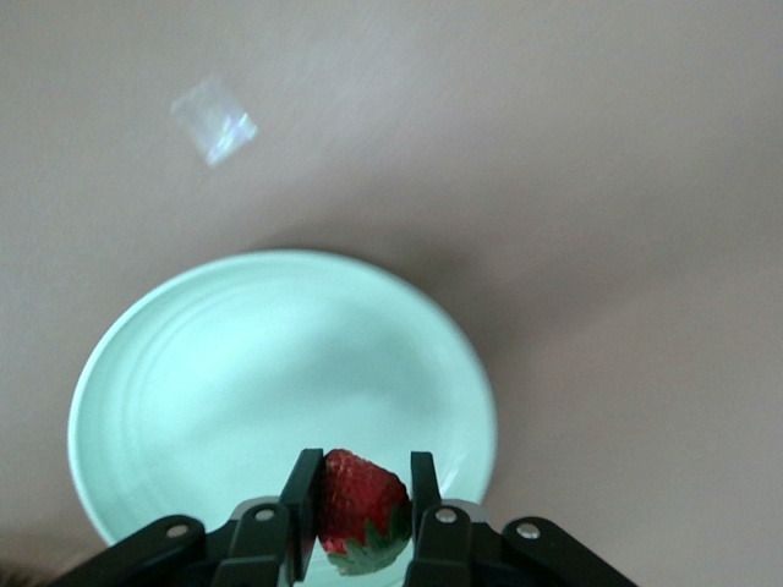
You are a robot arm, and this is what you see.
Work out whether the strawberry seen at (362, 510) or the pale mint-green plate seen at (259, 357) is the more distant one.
The pale mint-green plate.
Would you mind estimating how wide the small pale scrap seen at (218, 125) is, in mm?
Around 26 millimeters.
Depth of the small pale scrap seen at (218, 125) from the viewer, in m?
Around 0.209 meters.
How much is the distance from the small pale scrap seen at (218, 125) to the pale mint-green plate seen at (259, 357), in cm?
Around 11.0 centimeters.
